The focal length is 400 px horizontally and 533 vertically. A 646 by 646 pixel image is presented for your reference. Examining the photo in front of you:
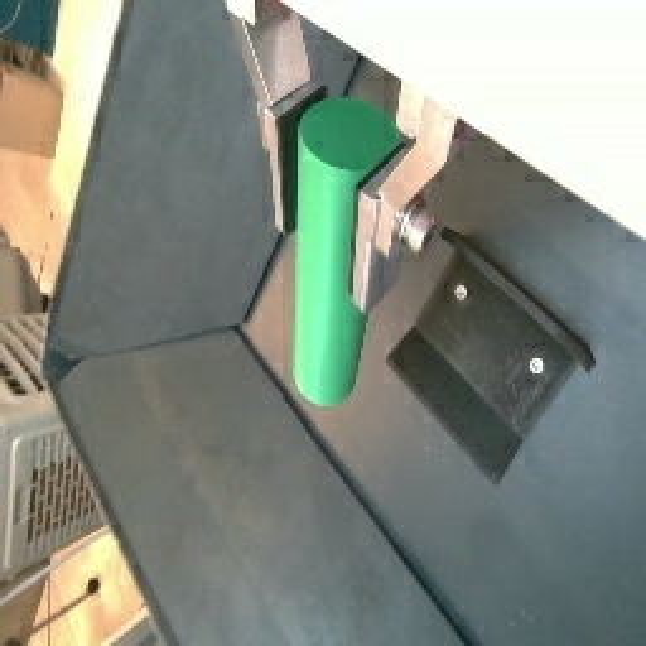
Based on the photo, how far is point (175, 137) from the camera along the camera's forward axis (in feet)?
1.33

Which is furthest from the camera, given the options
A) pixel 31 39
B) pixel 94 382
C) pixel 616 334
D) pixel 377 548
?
pixel 31 39

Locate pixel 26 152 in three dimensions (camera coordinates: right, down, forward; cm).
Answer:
(-169.7, -75.0, 228.8)

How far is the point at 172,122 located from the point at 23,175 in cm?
281.0

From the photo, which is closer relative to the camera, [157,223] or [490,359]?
[490,359]

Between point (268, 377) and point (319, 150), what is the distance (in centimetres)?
37.1

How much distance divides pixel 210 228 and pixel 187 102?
0.10m

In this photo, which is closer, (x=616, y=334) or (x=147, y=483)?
(x=616, y=334)

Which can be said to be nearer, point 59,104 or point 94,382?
point 94,382

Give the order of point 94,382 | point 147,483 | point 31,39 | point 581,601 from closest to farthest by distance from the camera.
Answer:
point 581,601 < point 147,483 < point 94,382 < point 31,39

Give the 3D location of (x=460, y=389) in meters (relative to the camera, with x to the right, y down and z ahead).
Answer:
(0.129, 0.045, 0.349)

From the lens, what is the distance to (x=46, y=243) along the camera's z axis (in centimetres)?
239.5

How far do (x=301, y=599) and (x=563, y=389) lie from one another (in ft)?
0.91

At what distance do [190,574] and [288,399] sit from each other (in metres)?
0.17

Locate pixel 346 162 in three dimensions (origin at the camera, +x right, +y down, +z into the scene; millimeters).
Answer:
(9, -35, 116)

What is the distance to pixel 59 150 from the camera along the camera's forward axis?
2.25m

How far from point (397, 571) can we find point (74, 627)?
2542 mm

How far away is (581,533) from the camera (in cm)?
31.8

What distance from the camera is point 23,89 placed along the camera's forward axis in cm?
205.7

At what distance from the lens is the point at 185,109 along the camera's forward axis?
0.40 metres

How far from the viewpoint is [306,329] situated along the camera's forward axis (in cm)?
16.2

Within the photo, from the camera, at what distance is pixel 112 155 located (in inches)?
16.02

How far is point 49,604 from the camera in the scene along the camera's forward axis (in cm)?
236.1
